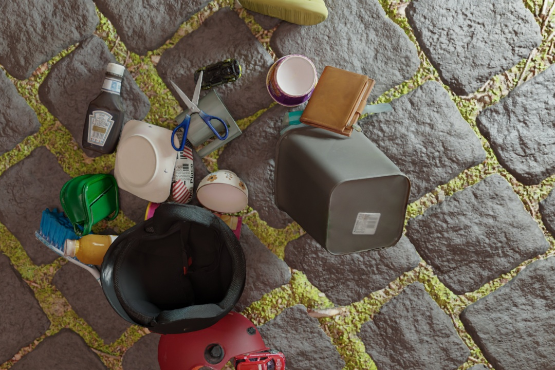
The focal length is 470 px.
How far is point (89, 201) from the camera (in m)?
0.99
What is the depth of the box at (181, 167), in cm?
102.4
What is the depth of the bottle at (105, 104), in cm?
103.7
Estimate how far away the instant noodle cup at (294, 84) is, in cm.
98.2
